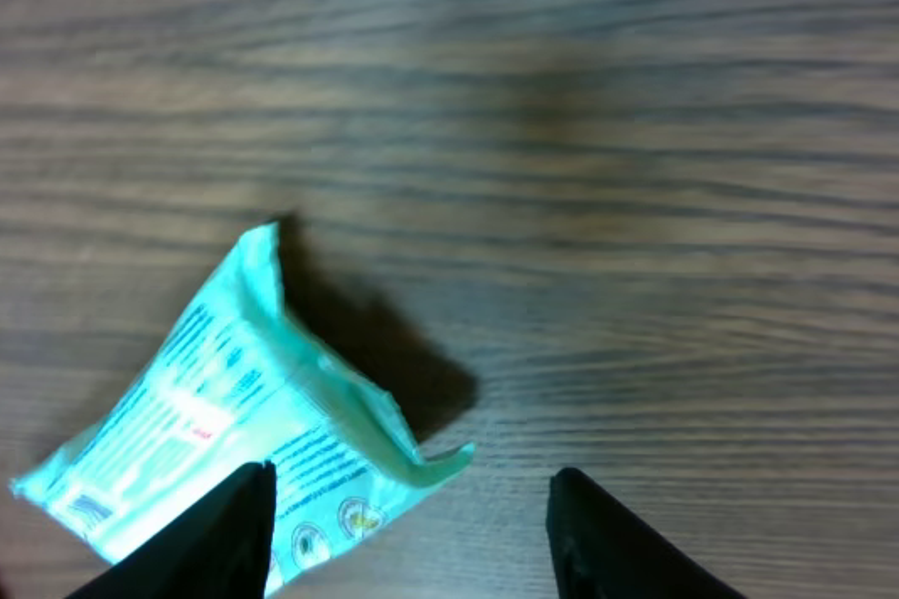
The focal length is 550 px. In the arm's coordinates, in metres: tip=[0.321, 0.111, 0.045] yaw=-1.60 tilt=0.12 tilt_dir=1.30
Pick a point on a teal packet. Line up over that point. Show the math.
Teal packet: at (244, 396)
Spot straight below the gripper: (437, 349)
Gap right in the picture ≈ -0.043 m
Gap up in the picture ≈ -0.002 m
Picture right, in the arm's axes = (cos(yaw), sin(yaw)) = (cos(-1.60), sin(-1.60)) = (-0.029, -1.000)
Picture up, in the arm's axes = (-sin(yaw), cos(yaw)) = (1.000, -0.029)
Move = gap right * picture right + gap up * picture up = -0.043 * (-0.029, -1.000) + (-0.002) * (1.000, -0.029) = (-0.001, 0.043) m
Goal = tip + move = (0.321, 0.111) + (-0.001, 0.043) = (0.320, 0.154) m
Distance to move = sqrt((-0.001)^2 + 0.043^2) = 0.043 m
Lined up to begin with (within 0.02 m)? 0.043 >= 0.02, so no
